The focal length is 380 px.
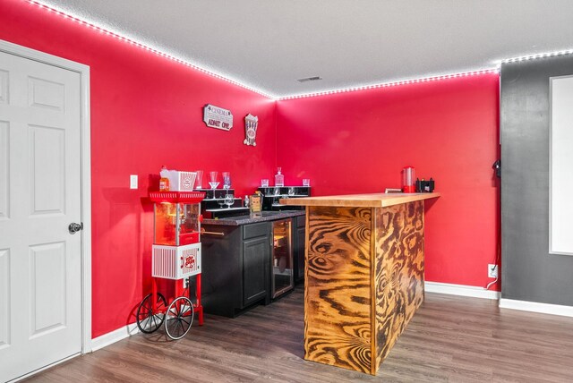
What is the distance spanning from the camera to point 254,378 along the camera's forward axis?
256cm

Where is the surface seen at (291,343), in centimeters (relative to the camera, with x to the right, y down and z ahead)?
(4, 125, 312)

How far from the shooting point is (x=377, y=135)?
504 centimetres

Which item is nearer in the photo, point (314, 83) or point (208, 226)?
point (208, 226)

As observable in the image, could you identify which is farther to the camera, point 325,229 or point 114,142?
point 114,142

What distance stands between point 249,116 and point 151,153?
1.80 m

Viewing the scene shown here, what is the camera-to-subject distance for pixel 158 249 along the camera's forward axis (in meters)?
3.32

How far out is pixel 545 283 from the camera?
394cm

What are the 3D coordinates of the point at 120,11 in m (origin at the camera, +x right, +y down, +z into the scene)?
(-1.25, -1.36, 2.87)

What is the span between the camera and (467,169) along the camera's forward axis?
4.52 m

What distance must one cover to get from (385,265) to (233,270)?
1582 millimetres

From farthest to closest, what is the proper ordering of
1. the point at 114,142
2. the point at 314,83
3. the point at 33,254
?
the point at 314,83
the point at 114,142
the point at 33,254

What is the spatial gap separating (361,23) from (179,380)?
118 inches

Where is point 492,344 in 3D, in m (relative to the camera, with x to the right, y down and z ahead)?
(1.68, 1.25, 3.11)

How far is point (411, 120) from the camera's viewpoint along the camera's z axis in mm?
4836

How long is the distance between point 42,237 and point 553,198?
4.63m

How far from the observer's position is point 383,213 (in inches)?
107

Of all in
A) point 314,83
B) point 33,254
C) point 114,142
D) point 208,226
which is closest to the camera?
point 33,254

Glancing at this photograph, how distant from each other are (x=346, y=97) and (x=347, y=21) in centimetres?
221

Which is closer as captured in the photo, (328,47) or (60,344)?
(60,344)

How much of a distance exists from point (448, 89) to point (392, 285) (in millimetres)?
2844

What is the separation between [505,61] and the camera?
407cm

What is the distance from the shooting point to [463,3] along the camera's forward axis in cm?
277
